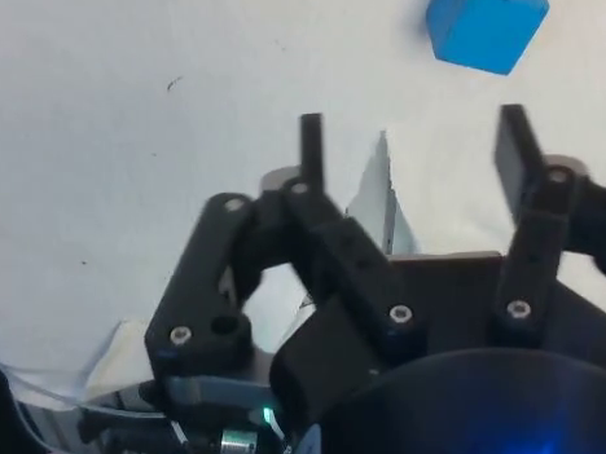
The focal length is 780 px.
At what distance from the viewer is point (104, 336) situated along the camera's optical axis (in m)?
0.764

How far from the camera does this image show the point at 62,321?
2.437 ft

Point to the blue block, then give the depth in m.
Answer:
(487,8), 0.450 m

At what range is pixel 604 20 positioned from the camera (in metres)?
0.518

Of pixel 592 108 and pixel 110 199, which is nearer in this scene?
pixel 592 108

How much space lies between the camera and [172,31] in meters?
0.512

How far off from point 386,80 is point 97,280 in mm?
320

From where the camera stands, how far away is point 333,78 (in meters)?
0.543

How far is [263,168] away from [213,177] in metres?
0.040

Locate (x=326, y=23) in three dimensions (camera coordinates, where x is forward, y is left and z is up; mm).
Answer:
(511, -15, 131)

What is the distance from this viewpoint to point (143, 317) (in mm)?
740

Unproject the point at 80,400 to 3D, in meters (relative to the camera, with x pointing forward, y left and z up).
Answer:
(0.832, 0.235, -0.184)

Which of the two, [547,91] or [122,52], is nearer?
[122,52]

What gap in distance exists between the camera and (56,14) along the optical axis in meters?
0.500

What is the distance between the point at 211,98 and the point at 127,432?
0.450 metres

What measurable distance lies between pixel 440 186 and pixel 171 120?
216 mm

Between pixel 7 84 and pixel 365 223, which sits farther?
pixel 365 223

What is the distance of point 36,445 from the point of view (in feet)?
3.244
